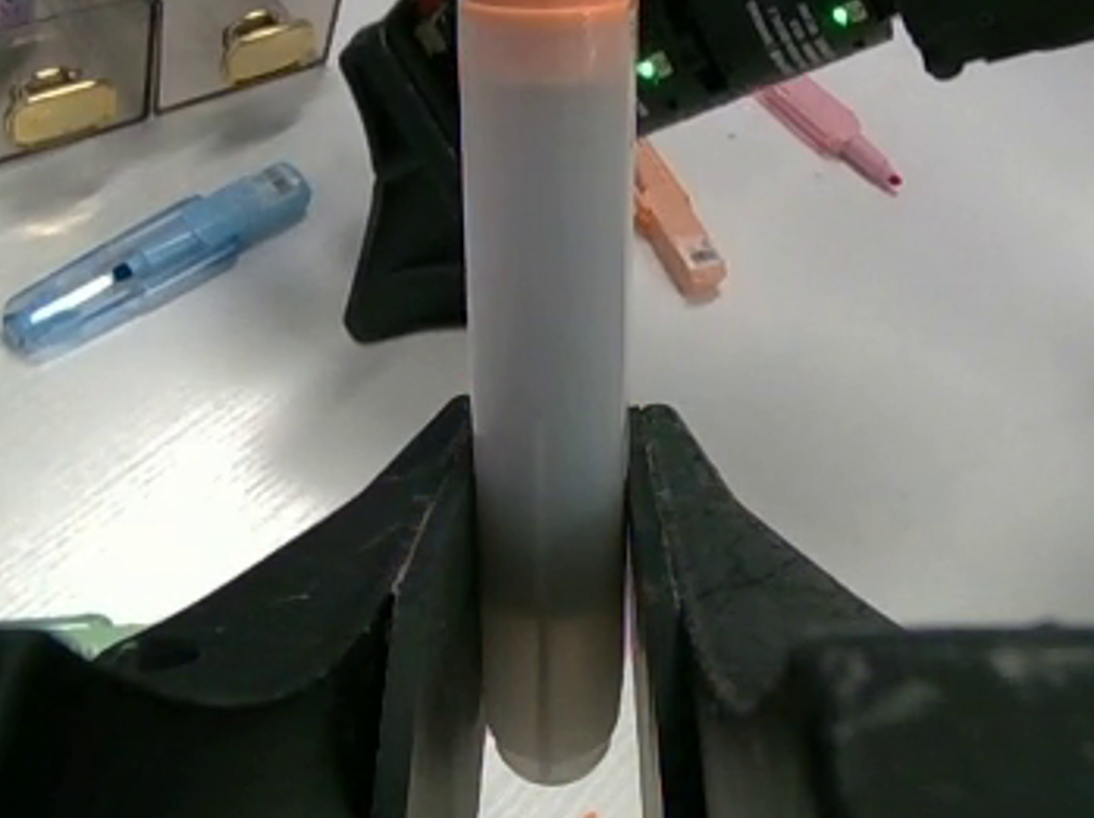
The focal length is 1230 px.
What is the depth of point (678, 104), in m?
0.370
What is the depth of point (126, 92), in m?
0.451
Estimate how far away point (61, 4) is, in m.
0.469
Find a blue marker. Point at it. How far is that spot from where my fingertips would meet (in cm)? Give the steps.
Where the fingertips would meet: at (562, 424), depth ≈ 14.9 cm
Blue marker: at (186, 242), depth ≈ 43.6 cm
Forward = object depth − fingertip depth = 43.6 − 14.9 = 28.7 cm
Right of the fingertips ≈ -14.5 cm
Down from the fingertips ≈ -3.3 cm
Total distance = √(forward² + right² + down²) = √(28.7² + (-14.5)² + (-3.3)²) = 32.3 cm
